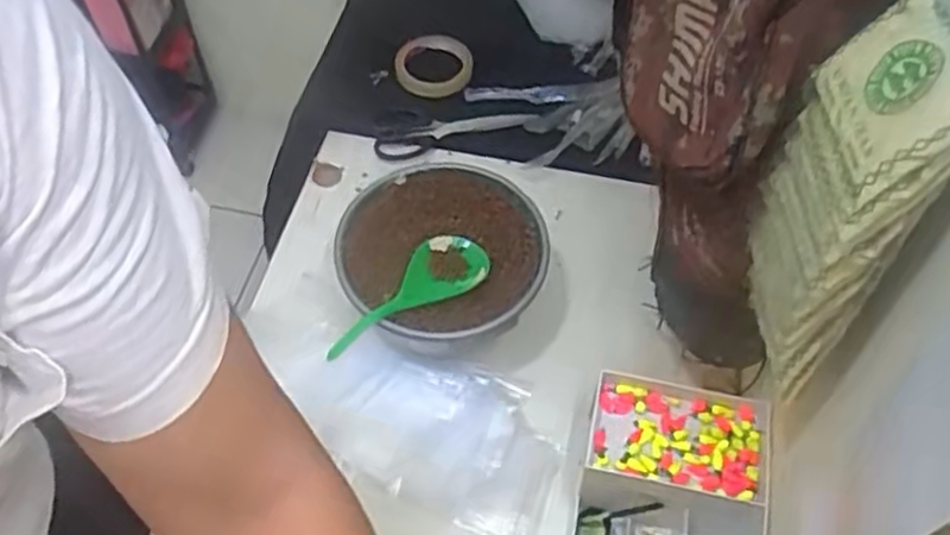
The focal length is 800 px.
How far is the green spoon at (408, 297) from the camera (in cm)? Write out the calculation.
Edge pixels: (329, 349), (491, 267)
Actual size parallel to the image plane ≈ 16.7 cm
Size in pixels = √((491 − 329)² + (349 − 267)²) = 182 px
Distance from the camera = focal length × actual size ÷ size in pixels = 800 × 16.7 ÷ 182 = 73.4 cm
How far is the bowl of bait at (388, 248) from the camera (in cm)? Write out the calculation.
Edge pixels: (334, 251), (549, 251)
Actual size parallel to the image plane ≈ 21.1 cm
Size in pixels = 549 − 334 = 215 px
Distance from the camera = focal length × actual size ÷ size in pixels = 800 × 21.1 ÷ 215 = 78.5 cm
